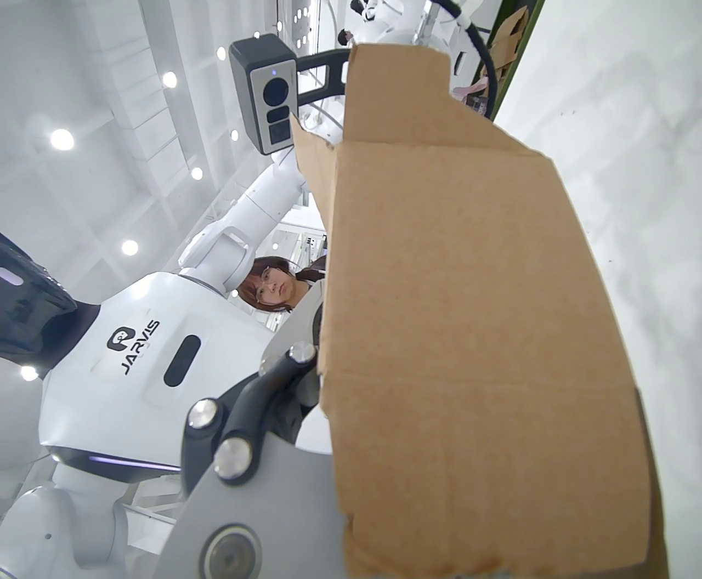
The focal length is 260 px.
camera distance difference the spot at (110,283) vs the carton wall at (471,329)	3.94 metres
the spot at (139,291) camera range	0.39 metres
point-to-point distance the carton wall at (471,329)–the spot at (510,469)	0.03 metres
